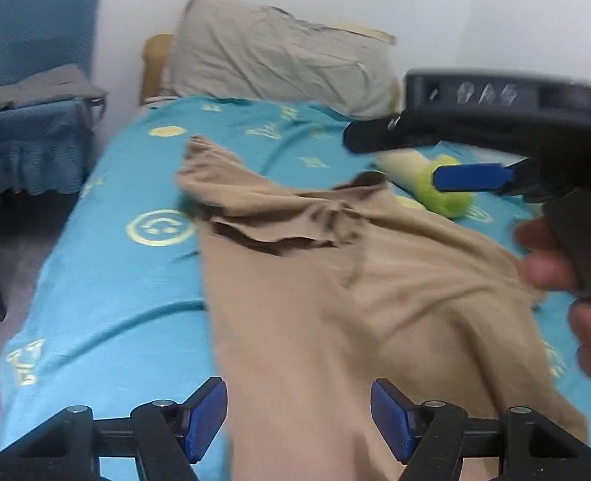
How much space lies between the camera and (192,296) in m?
0.326

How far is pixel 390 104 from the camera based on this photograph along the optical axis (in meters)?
1.218

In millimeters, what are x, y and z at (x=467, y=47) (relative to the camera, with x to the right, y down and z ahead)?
(633, -750, 1250)

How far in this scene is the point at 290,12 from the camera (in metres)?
1.157

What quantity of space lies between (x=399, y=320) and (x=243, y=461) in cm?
19.7

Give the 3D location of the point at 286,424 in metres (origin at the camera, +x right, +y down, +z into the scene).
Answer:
(-0.006, 0.111, 0.220)

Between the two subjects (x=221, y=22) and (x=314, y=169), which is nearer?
(x=314, y=169)

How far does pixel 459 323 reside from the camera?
338mm

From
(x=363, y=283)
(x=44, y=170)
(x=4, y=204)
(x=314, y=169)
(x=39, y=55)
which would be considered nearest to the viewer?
(x=363, y=283)

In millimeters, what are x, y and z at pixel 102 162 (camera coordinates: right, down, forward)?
(-335, -145, 621)

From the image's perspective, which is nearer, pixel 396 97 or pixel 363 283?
pixel 363 283

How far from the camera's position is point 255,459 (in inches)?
7.65

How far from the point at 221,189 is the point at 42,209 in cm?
109.3

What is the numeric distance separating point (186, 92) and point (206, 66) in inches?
3.70

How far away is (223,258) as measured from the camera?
0.368 metres

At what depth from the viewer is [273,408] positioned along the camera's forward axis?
228mm

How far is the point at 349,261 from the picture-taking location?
0.406 m

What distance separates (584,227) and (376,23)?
1.319 meters

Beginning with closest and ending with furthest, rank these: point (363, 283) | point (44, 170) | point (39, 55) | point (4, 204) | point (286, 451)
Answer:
point (286, 451), point (363, 283), point (44, 170), point (39, 55), point (4, 204)

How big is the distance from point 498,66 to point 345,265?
1.176 m

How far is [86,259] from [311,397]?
10.26 inches

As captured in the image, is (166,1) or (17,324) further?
(166,1)

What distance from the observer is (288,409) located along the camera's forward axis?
0.230 metres
